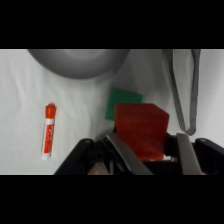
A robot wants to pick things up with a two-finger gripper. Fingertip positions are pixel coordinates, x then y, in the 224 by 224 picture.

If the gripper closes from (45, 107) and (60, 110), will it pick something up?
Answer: No

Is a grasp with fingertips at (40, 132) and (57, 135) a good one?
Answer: Yes

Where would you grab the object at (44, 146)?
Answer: [[40, 130], [58, 134]]

